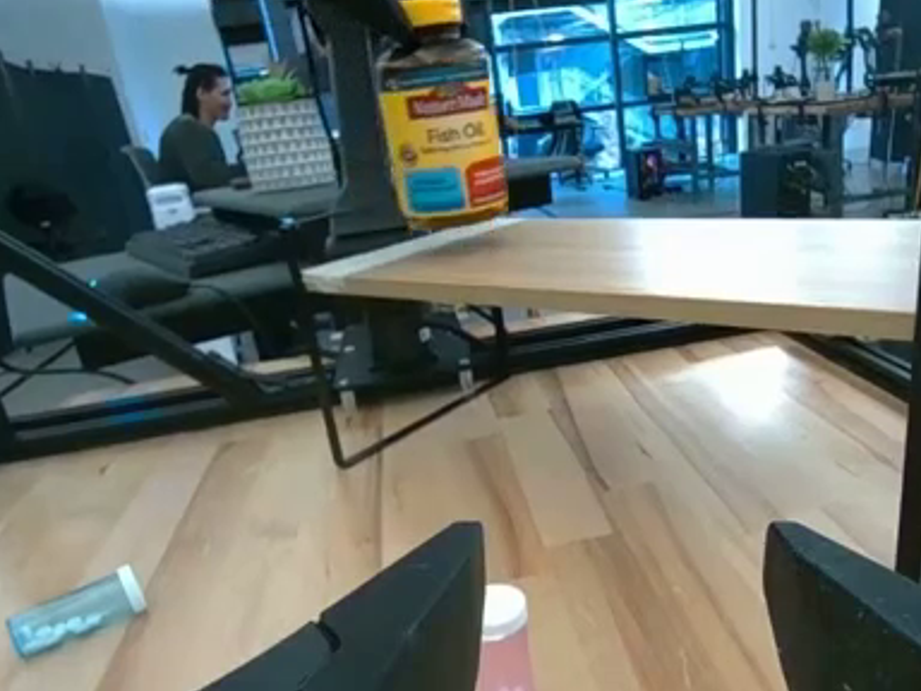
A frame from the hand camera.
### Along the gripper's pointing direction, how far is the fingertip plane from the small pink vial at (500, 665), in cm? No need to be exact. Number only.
15

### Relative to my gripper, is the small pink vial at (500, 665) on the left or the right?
left

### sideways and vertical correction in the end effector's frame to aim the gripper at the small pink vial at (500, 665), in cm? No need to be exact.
left: 3, down: 14

